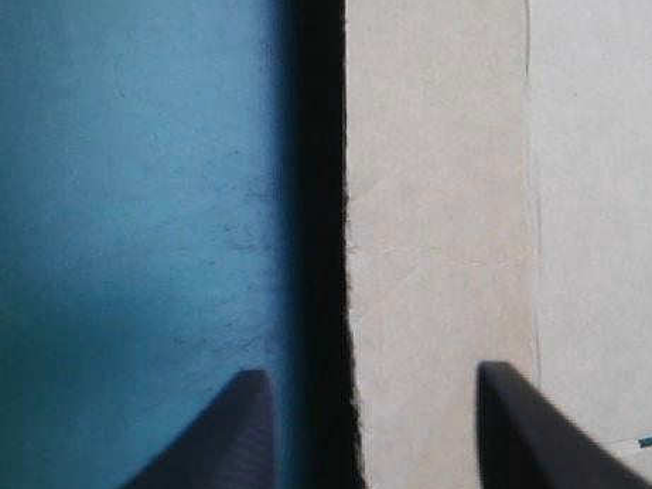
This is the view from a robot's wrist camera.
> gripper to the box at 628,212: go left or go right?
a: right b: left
a
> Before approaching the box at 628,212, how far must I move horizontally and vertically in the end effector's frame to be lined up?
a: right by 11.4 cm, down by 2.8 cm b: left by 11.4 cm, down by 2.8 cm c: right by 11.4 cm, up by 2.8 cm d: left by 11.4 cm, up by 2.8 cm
a
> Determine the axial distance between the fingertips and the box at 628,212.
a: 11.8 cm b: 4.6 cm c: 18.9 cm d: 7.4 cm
c
